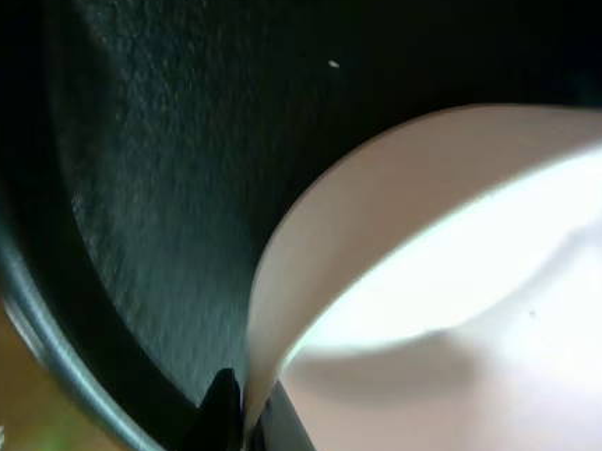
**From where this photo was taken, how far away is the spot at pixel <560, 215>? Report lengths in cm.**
Approximately 12 cm.

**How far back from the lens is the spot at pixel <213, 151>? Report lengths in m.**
Looks like 0.10 m.

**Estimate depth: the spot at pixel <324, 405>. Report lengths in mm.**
It's roughly 134 mm from the lens.

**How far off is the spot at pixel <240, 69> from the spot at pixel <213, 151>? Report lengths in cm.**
Just about 2 cm.

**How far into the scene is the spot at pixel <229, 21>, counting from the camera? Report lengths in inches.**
4 in, roughly.

